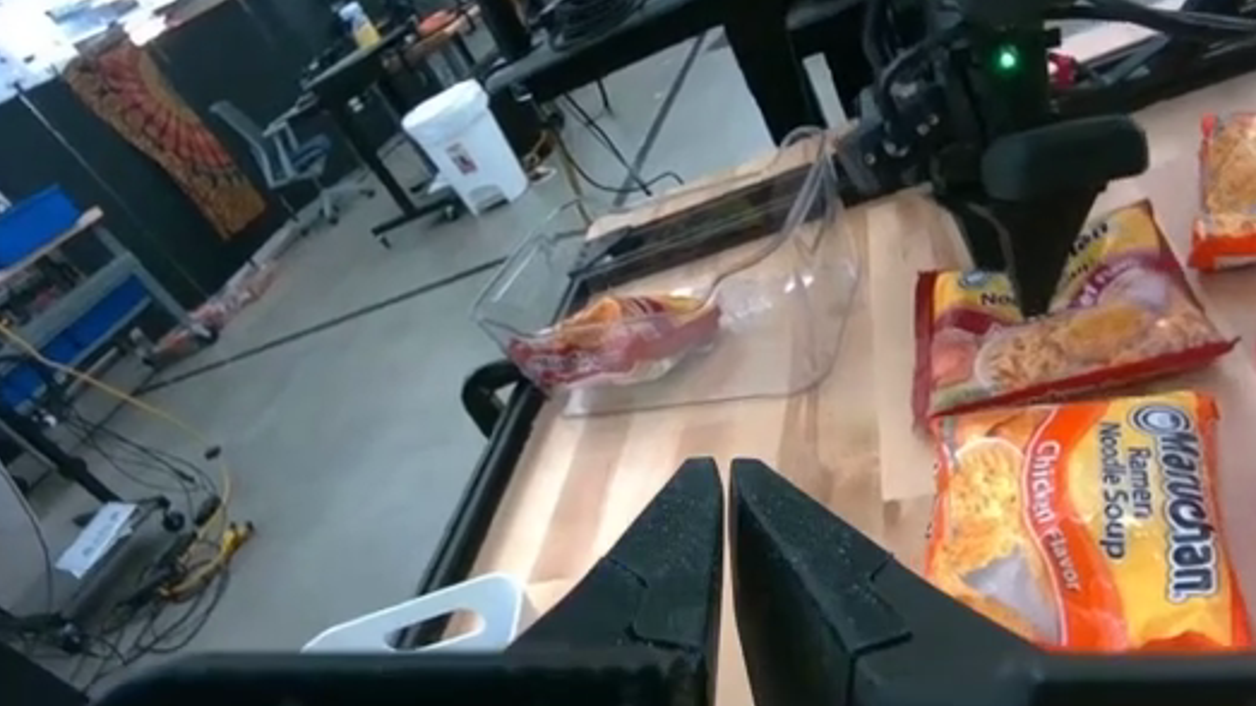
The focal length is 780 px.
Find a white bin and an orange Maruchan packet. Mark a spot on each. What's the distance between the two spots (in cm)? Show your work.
White bin: pixel (450, 123), depth: about 406.9 cm
Orange Maruchan packet: pixel (1122, 332), depth: about 38.3 cm
Offset across the image: about 176.8 cm
Depth offset = 406.9 - 38.3 = 368.6 cm
Distance = sqrt(offset across the image^2 + depth offset^2) = sqrt(176.8^2 + 368.6^2) = 408.8 cm
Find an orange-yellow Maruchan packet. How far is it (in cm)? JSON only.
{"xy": [1074, 539], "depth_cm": 29.7}
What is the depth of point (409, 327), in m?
3.58
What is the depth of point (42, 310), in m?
4.23
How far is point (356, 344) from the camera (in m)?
3.73
